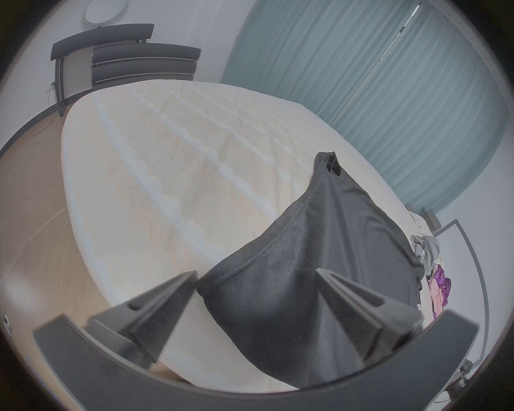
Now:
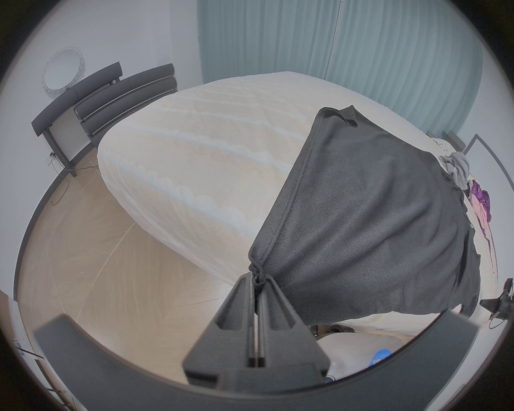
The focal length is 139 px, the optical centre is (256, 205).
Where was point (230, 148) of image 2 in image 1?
[144, 178]
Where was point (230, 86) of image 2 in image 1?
[224, 95]
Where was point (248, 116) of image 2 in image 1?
[202, 138]
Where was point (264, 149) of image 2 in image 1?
[180, 193]
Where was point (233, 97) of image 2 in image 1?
[212, 107]
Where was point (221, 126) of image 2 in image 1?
[161, 141]
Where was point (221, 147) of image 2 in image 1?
[136, 173]
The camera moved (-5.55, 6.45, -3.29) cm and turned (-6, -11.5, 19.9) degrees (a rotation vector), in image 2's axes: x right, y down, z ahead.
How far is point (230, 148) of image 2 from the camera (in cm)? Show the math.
Same point in image 1: (144, 178)
Lens distortion: too large to triangulate
Depth ≈ 15.7 cm
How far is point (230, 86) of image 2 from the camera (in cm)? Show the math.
Same point in image 1: (224, 95)
Lens distortion: too large to triangulate
Depth ≈ 34.9 cm
